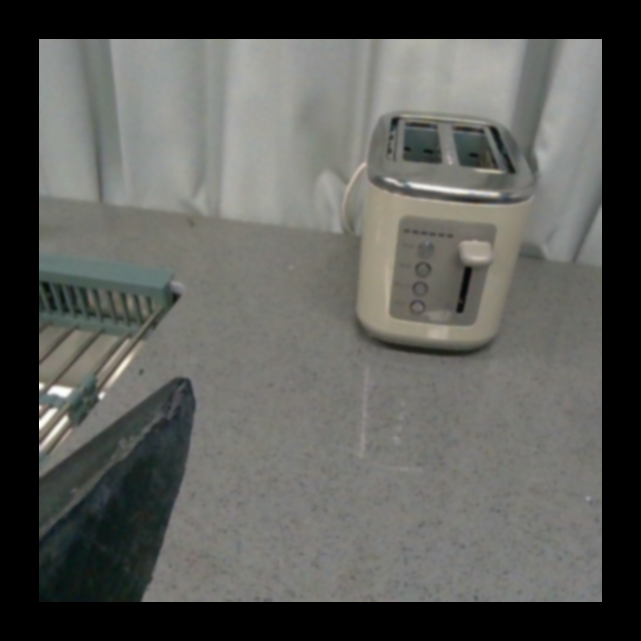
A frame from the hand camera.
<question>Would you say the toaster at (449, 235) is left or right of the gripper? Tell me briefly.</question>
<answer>Should be right.</answer>
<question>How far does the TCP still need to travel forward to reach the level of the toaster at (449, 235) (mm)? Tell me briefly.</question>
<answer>340 mm in the pointing direction.</answer>
